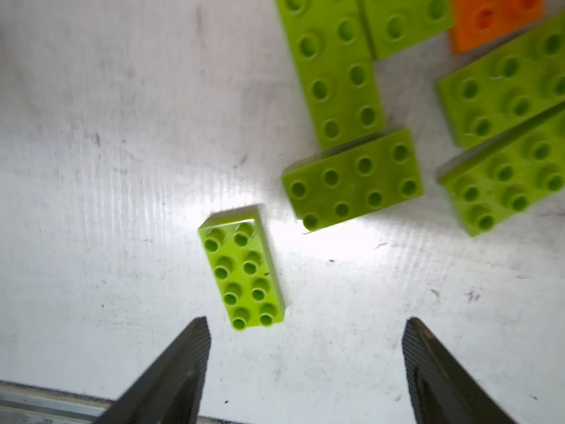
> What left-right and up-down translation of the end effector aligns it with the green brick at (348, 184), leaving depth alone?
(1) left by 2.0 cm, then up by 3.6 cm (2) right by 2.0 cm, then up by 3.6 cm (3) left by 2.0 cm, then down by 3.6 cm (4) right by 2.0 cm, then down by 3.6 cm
(2) right by 2.0 cm, then up by 3.6 cm
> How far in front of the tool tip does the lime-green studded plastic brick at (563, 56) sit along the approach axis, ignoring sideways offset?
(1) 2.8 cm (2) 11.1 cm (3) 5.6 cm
(3) 5.6 cm
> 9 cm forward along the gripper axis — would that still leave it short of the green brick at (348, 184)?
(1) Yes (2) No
(2) No
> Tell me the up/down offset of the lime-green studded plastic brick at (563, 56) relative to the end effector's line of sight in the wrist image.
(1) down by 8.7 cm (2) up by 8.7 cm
(2) up by 8.7 cm
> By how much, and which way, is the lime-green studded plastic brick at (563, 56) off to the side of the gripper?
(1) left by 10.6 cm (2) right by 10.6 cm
(2) right by 10.6 cm
